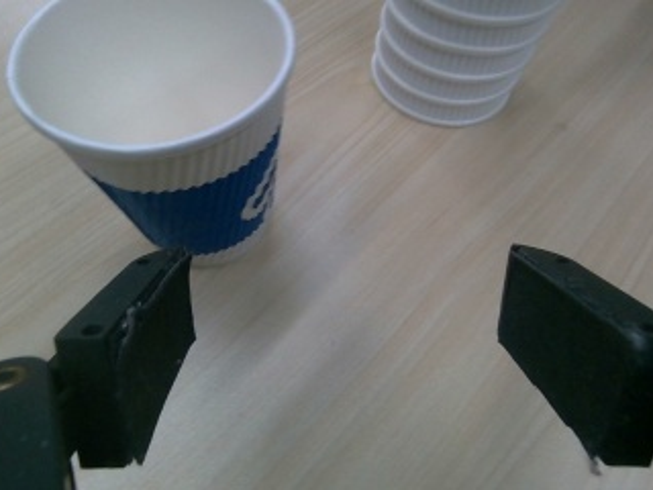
So how far away from us is the spot at pixel (484, 425) in this picture? Report lengths in cm. Roughly is fine. Write numbers in words. seventeen centimetres
Is it more than 8 centimetres from the camera to the spot at pixel (635, 274)? yep
Would you say the spot at pixel (523, 321) is behind the spot at pixel (319, 72), depth-wise, from the camera's view? nope
Does the spot at pixel (233, 354) lie beyond 8 centimetres of the camera? yep
How far is the spot at pixel (545, 388) from me, looking through this camera? Report lengths in cm. Roughly is fine. Write numbers in words. nine centimetres
